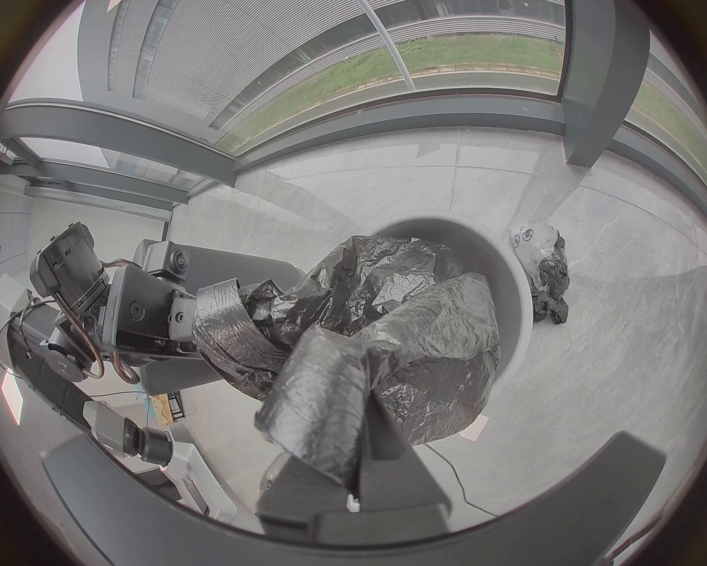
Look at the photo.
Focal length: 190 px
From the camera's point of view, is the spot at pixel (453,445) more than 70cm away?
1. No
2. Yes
1. No
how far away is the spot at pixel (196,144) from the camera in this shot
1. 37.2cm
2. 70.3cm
2. 70.3cm
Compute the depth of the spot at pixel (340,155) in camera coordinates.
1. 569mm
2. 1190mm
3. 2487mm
1. 569mm
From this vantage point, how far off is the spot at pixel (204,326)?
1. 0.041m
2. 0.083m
2. 0.083m
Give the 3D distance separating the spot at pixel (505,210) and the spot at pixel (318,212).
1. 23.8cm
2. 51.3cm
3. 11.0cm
2. 51.3cm
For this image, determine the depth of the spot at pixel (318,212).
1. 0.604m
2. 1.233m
1. 0.604m
